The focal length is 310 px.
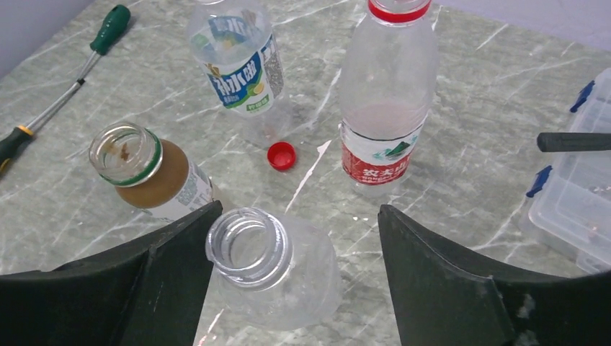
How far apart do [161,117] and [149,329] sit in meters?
0.379

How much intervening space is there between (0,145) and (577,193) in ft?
2.107

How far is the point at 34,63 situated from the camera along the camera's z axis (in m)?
0.485

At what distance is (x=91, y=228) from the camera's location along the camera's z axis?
353 millimetres

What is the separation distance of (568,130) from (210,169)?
0.390m

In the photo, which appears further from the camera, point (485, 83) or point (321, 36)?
point (321, 36)

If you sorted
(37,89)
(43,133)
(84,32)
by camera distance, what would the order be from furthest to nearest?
(84,32) → (37,89) → (43,133)

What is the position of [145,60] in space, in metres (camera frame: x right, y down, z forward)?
(-0.247, -0.166, 0.462)

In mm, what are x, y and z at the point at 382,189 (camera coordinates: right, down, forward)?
(70, 17, 307)

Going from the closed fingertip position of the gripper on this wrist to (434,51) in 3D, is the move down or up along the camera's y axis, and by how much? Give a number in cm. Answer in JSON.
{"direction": "up", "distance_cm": 8.8}

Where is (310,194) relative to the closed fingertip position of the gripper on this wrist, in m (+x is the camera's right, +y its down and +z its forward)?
(0.005, 0.006, 0.194)

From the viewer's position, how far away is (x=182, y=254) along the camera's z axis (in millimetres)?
106

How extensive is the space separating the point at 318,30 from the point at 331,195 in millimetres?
255

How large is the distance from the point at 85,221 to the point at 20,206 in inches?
3.74

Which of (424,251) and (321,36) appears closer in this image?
(424,251)

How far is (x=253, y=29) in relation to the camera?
0.245 meters

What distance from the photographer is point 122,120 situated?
416mm

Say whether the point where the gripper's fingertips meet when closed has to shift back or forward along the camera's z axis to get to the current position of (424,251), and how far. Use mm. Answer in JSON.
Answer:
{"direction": "back", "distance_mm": 60}

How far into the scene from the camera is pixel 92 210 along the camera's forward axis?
0.363 meters

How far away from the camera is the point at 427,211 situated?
1.057 feet

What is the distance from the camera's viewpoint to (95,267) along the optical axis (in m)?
0.073

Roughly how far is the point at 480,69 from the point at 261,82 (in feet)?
0.938

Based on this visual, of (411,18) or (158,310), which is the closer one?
(158,310)

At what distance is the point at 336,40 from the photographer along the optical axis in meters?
0.439

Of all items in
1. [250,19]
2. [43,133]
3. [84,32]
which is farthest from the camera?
[84,32]

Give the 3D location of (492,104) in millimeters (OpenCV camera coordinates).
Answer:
(215, -79, 368)

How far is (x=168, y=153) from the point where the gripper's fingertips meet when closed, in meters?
0.113
